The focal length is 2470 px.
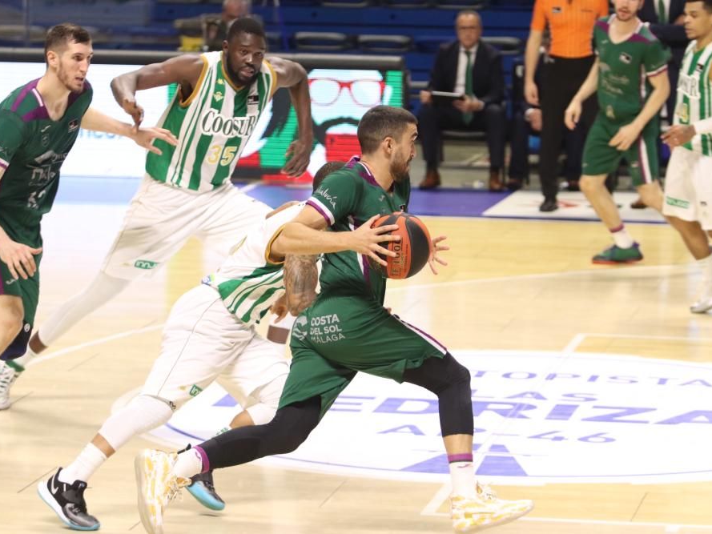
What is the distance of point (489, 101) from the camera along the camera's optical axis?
24350mm

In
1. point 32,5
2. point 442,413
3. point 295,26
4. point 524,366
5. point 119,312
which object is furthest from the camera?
point 295,26

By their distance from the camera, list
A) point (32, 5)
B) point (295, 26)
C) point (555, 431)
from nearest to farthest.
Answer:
point (555, 431), point (32, 5), point (295, 26)

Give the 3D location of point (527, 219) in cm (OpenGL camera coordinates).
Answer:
(150, 41, -2165)

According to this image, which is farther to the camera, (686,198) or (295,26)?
(295,26)

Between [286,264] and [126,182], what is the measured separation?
1582 cm

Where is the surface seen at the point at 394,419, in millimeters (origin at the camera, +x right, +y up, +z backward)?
(177, -703, -11350)

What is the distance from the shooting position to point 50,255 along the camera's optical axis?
61.5 ft

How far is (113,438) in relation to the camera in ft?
28.4

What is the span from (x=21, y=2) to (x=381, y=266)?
17.6 metres

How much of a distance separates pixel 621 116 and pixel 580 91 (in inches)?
17.9

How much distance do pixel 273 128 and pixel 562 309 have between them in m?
9.11

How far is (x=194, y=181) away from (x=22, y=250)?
9.96 ft

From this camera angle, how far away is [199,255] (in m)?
18.9

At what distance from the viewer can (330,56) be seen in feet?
78.3

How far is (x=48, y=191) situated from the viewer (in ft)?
35.2

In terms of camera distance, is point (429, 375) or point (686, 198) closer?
point (429, 375)

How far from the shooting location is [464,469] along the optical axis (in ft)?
27.1

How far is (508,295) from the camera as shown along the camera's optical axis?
16.4 m

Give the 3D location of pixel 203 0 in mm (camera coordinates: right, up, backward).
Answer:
(-1867, 3272, -30301)

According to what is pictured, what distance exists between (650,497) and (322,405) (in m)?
1.56

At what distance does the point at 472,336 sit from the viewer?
14.4m

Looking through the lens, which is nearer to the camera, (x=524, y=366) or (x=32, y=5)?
(x=524, y=366)
